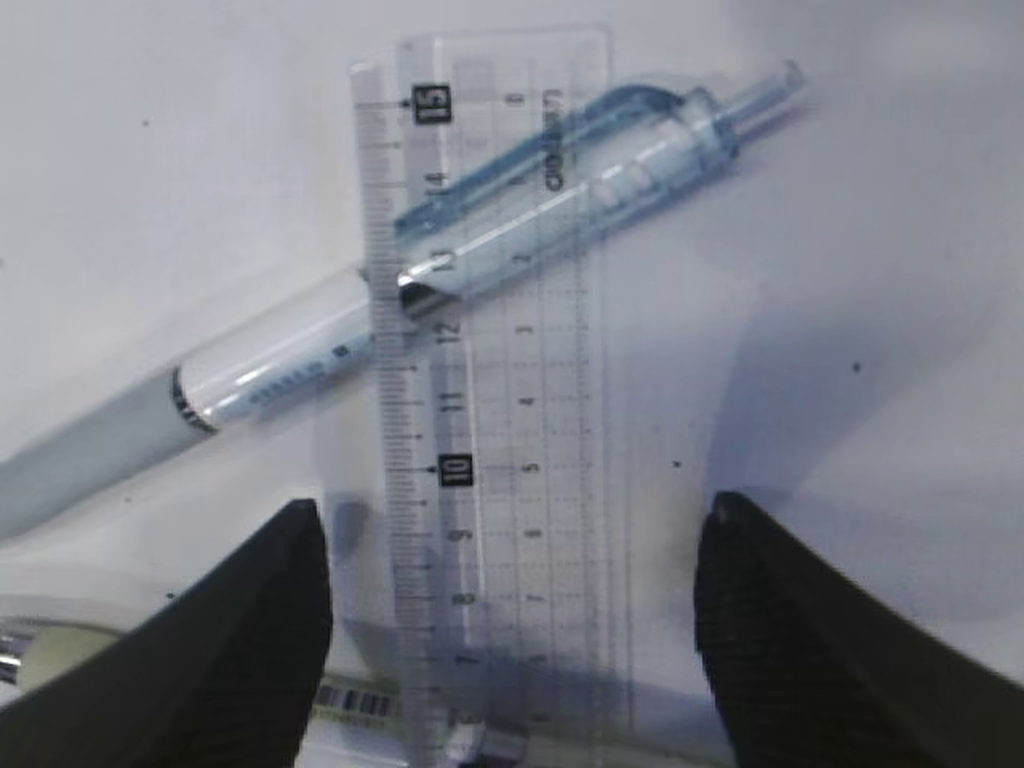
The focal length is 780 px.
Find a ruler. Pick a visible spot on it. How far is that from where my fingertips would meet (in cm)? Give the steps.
Where the fingertips would meet: pixel (507, 518), depth: about 12.1 cm
Ruler: pixel (506, 535), depth: about 12.5 cm
Ahead = object depth - fingertip depth = 12.5 - 12.1 = 0.4 cm
Right of the fingertips: about 0.0 cm
Down from the fingertips: about 0.3 cm
Distance = sqrt(ahead^2 + right^2 + down^2) = sqrt(0.4^2 + 0.0^2 + 0.3^2) = 0.5 cm
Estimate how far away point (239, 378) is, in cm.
11.2
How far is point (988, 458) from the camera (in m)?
0.119
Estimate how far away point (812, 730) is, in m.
0.081
